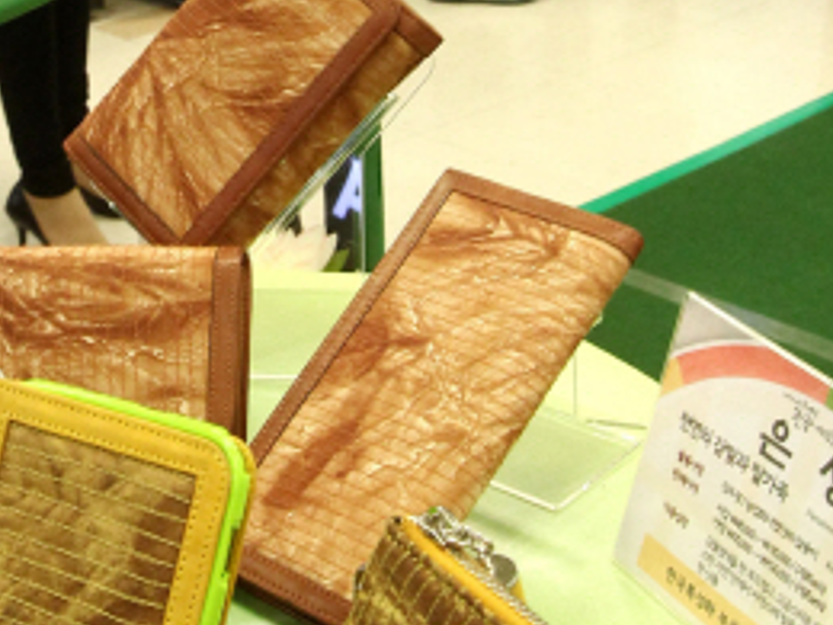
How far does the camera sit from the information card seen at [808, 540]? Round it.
Somewhere near 69 cm.
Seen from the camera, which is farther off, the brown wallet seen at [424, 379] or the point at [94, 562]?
The brown wallet seen at [424, 379] sits farther back.
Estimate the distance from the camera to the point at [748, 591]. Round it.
It's 72 cm away.
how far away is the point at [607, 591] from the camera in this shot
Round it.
Somewhere near 77 cm.
